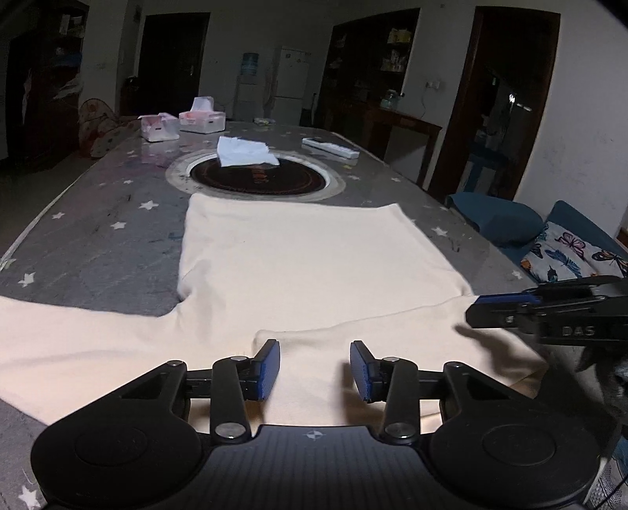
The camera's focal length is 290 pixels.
Q: With the spot at (x=247, y=316) as zero, what's the depth of the spot at (x=172, y=99) in m?
A: 3.33
Q: Guess how far the spot at (x=499, y=123) is from the lens. Give it in m.
A: 2.85
Q: Compute the depth of the spot at (x=295, y=117) in camera coordinates. Give it in m.
A: 4.12
Q: Which is closer: the spot at (x=526, y=73), the spot at (x=344, y=62)?
A: spot at (x=526, y=73)
Q: Could you estimate how far the spot at (x=315, y=168) is from the camera in m?
A: 0.55
Q: Determine the distance from the spot at (x=315, y=168) to the spot at (x=499, y=123). Give it in m.
A: 3.76
